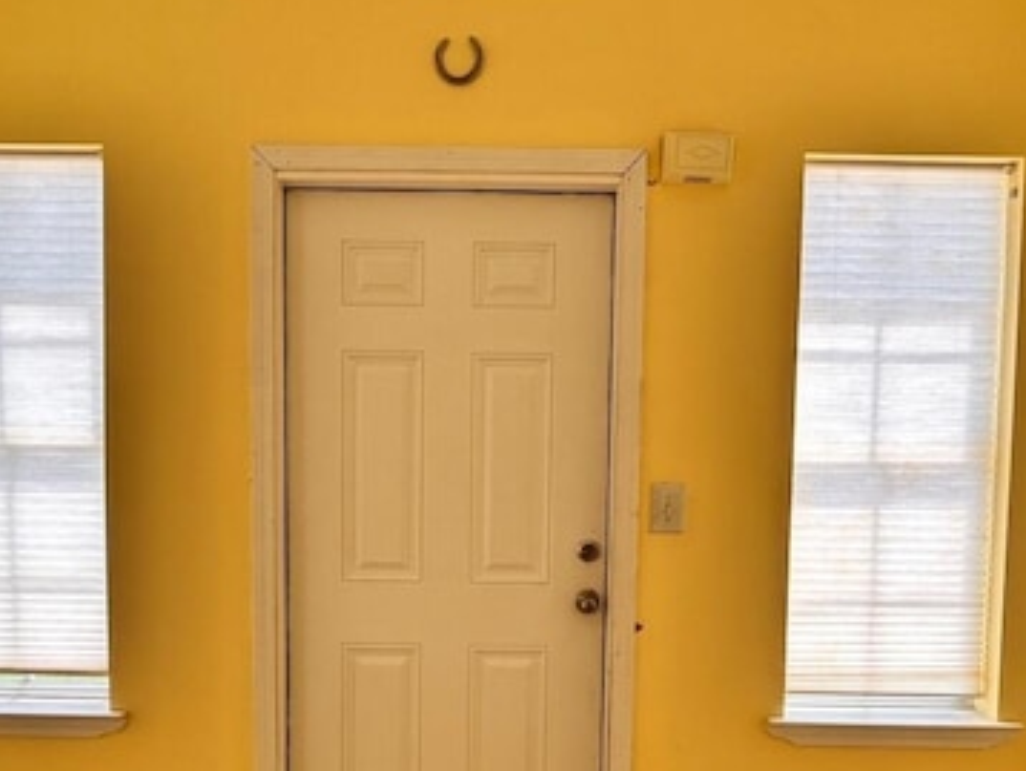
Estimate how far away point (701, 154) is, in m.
1.97
